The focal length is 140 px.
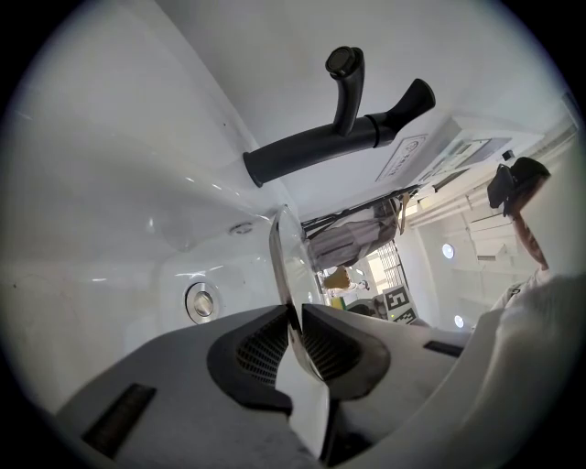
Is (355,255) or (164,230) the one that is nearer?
(164,230)

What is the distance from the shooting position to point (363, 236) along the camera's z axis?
0.89m

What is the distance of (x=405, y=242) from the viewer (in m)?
4.11

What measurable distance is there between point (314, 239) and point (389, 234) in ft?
1.77

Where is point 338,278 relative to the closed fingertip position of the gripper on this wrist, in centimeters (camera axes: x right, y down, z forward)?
(6.8, 1.7, 10.6)

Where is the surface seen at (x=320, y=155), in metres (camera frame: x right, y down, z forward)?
(0.031, -0.090, 0.137)

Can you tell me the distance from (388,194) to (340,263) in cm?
53.7

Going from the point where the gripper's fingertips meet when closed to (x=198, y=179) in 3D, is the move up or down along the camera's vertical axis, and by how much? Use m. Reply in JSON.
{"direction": "up", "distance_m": 0.089}

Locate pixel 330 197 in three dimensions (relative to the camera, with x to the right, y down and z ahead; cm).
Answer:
(15.3, -15.8, 53.0)

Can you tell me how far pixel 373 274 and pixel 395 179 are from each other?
16.019ft

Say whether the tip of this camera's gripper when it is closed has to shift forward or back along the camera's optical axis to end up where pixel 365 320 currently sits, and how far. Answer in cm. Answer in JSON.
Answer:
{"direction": "back", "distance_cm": 3.7}

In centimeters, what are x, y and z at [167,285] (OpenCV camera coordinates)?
(-14.4, 5.6, 12.1)

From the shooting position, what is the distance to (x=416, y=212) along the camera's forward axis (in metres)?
3.48

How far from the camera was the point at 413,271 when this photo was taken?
3988 millimetres

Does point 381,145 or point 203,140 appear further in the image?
point 381,145

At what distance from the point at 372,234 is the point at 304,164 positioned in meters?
0.91

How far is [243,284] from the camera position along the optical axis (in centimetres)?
25.2

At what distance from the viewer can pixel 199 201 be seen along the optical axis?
0.08m

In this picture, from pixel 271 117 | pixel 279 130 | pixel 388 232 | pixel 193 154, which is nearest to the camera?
pixel 193 154

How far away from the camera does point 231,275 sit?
229mm

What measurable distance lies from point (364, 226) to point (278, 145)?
902 mm

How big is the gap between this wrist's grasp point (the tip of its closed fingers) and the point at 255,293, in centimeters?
20.0

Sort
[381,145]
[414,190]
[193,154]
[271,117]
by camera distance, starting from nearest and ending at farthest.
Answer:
[193,154], [381,145], [271,117], [414,190]

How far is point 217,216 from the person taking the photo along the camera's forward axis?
10.9 centimetres

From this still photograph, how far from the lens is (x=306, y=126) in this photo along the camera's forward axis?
19.7 centimetres

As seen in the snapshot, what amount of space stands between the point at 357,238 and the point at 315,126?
831 millimetres

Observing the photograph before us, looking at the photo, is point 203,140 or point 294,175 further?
point 294,175
